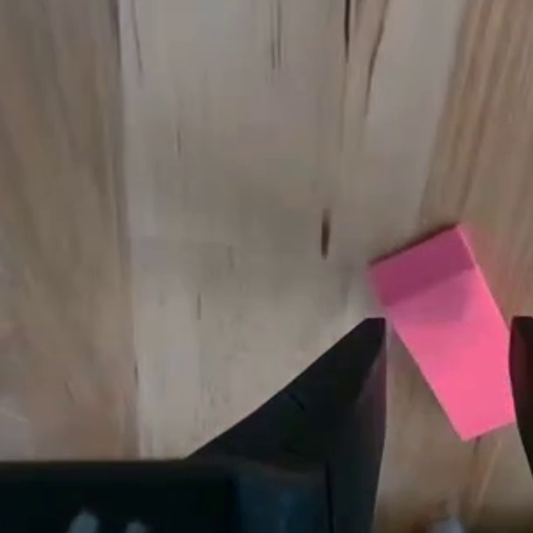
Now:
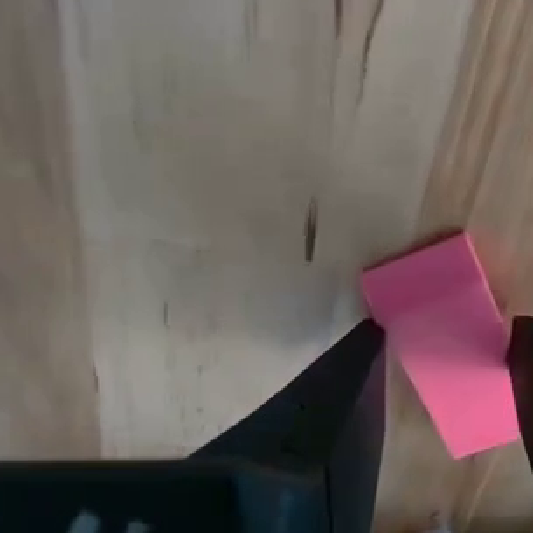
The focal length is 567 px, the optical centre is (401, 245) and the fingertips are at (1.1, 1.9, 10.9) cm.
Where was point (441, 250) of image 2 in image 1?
[438, 244]
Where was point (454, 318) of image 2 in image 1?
[453, 305]
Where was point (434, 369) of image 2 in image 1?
[437, 352]
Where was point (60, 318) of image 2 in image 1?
[107, 312]
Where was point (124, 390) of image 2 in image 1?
[161, 379]
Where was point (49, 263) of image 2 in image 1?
[101, 261]
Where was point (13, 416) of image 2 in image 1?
[61, 404]
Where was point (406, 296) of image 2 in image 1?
[409, 286]
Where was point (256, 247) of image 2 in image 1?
[278, 244]
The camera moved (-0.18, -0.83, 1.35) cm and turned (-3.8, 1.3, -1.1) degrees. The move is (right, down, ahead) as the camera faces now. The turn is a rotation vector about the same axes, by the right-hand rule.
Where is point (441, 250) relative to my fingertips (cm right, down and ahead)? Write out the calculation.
In image 1: (438, 244)
Lens distortion: small
With the camera's turn undone = (438, 244) rotated by (3.8, -1.3, 1.1) degrees = (426, 207)
Parallax in y = 207 − 250 = -43 px
Pixels from centre = 207 − 245 = -38 px
Depth = (focal length × move down − pixels from centre × move ahead) ÷ parallax = (567 × (-0.83) − (-38) × 1.35) ÷ (-43) = (-470.61 − (-51.3)) ÷ (-43) = -419.31 ÷ (-43) = 9.8 cm
Right of the camera = (x − centre x) × depth ÷ focal length = (441 − 401) × 9.8 ÷ 567 = 0.7 cm
Down from the camera = (y − centre y) × depth ÷ focal length = (250 − 245) × 9.8 ÷ 567 = 0.1 cm
Offset = (right, down, depth) − fingertips = (0.7, 0.1, 9.8) − (1.1, 1.9, 10.9) = (-0.4, -1.8, -1.1) cm
If I closed now, would that point be between the fingertips? no
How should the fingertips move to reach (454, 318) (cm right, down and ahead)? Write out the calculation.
In image 1: (453, 305)
Lens distortion: small
With the camera's turn undone = (453, 305) rotated by (3.8, -1.3, 1.1) degrees = (439, 268)
Parallax in y = 268 − 318 = -50 px
Pixels from centre = 268 − 245 = 23 px
Depth = (focal length × move down − pixels from centre × move ahead) ÷ parallax = (567 × (-0.83) − 23 × 1.35) ÷ (-50) = (-470.61 − 31.05) ÷ (-50) = -501.66 ÷ (-50) = 10.0 cm
Right of the camera = (x − centre x) × depth ÷ focal length = (454 − 401) × 10.0 ÷ 567 = 0.9 cm
Down from the camera = (y − centre y) × depth ÷ focal length = (318 − 245) × 10.0 ÷ 567 = 1.3 cm
Offset = (right, down, depth) − fingertips = (0.9, 1.3, 10.0) − (1.1, 1.9, 10.9) = (-0.2, -0.6, -0.9) cm
If I closed now, would that point be between the fingertips? yes
